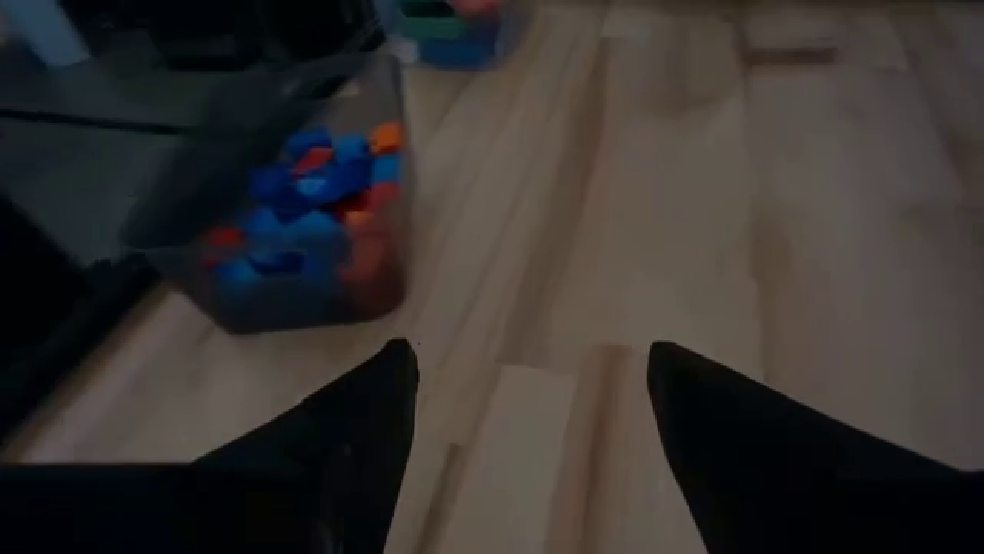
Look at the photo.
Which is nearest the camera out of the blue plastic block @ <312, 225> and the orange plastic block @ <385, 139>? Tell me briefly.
The blue plastic block is nearer the lens.
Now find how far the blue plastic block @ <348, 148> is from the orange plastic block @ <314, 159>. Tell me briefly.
It comes to 1.0 inches.
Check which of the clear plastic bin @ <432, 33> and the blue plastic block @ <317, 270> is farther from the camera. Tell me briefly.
The clear plastic bin.
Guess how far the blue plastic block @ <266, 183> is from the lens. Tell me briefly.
Its depth is about 14.2 inches.
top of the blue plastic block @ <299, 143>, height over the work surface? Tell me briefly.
It reaches 1.4 inches.
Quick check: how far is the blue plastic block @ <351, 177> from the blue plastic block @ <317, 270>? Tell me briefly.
Somewhere around 3.8 inches.
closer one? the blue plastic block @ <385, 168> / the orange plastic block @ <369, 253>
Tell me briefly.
It looks like the orange plastic block is nearer.
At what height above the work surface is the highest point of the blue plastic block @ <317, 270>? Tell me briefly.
Its top is 1.9 inches up.
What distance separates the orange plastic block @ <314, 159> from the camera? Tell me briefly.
Somewhere near 14.3 inches.
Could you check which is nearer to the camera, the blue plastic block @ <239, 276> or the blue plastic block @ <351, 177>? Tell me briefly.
The blue plastic block @ <239, 276> is closer.
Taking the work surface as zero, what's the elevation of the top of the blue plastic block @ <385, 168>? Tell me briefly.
It reaches 1.5 inches.
